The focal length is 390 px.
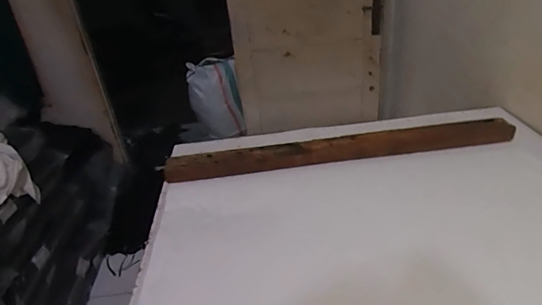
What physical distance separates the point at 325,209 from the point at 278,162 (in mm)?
213

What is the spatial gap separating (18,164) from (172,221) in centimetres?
105.9

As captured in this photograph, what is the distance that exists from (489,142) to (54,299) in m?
1.81

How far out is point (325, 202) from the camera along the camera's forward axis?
0.91m

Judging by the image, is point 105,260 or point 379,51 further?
point 379,51

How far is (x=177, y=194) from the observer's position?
3.294ft

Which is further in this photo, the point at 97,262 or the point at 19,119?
the point at 19,119

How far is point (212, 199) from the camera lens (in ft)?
3.13

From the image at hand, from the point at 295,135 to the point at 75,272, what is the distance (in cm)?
127.4

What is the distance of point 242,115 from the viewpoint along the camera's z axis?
8.675 ft

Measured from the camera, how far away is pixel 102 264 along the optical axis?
2.14 meters

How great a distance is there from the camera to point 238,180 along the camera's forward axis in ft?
3.35

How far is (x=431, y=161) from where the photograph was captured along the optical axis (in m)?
1.01

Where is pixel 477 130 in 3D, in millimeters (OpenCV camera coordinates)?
(568, -61, 1075)

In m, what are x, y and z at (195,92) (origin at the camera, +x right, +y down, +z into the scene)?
(-0.505, -0.404, 2.622)

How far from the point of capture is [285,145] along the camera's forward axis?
3.481 ft

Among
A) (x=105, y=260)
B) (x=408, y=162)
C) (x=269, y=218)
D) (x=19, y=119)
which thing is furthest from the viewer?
(x=19, y=119)

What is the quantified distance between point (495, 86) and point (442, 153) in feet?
2.92

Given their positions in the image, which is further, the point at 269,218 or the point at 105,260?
the point at 105,260

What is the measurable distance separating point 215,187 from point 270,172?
15.0 cm

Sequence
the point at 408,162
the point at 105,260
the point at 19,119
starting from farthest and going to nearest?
the point at 19,119
the point at 105,260
the point at 408,162

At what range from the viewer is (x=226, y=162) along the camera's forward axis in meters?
1.03

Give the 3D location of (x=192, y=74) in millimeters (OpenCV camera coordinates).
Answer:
(-563, -559, 2810)
